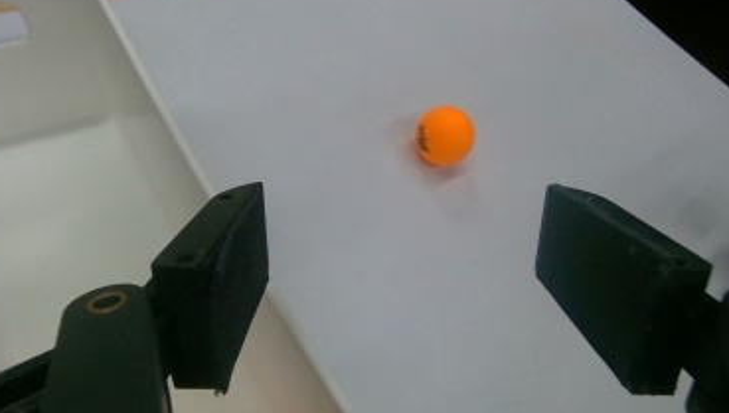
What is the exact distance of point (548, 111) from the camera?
373mm

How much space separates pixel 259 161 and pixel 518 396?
0.205 meters

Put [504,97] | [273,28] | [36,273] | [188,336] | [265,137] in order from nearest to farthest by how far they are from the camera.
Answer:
[188,336] < [36,273] < [265,137] < [273,28] < [504,97]

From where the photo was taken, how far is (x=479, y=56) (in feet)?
1.272

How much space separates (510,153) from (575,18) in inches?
9.38

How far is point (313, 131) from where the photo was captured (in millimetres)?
292

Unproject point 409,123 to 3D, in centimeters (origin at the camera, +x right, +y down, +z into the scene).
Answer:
(3.4, -6.2, 32.2)

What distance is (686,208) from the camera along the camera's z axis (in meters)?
0.357

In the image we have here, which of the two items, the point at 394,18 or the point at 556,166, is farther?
the point at 394,18

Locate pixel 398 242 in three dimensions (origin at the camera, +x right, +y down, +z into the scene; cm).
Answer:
(2.1, 2.2, 26.6)

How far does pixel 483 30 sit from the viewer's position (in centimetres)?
41.0

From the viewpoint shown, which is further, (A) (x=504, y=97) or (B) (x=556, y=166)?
(A) (x=504, y=97)

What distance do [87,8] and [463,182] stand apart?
23.7cm

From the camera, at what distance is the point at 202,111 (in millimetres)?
278

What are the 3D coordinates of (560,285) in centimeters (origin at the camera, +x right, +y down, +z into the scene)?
(4.4, 1.8, 9.7)

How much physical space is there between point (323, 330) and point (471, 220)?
0.127m

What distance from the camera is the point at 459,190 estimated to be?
0.301 meters

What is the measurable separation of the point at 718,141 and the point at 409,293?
377 mm

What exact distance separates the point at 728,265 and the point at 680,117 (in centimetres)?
16.2

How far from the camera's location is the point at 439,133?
0.282 meters

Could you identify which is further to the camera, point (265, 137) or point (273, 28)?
point (273, 28)

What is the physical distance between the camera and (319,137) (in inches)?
11.46

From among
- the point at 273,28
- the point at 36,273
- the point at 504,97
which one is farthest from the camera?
the point at 504,97
